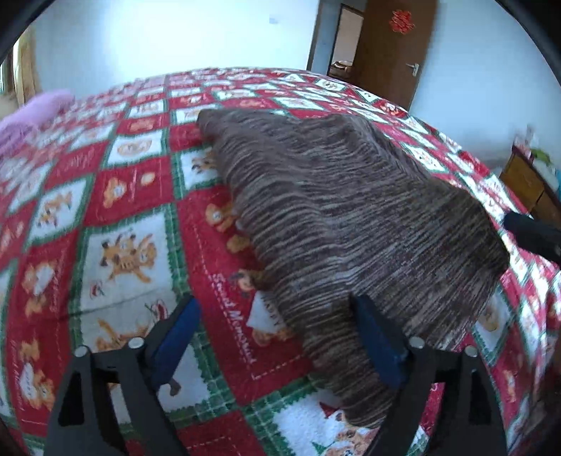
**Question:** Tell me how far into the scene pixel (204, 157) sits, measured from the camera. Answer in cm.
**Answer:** 21.1

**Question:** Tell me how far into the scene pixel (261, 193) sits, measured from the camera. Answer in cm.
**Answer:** 13.9

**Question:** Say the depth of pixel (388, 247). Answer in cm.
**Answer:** 13.8

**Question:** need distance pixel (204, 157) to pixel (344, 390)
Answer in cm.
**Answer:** 23.1

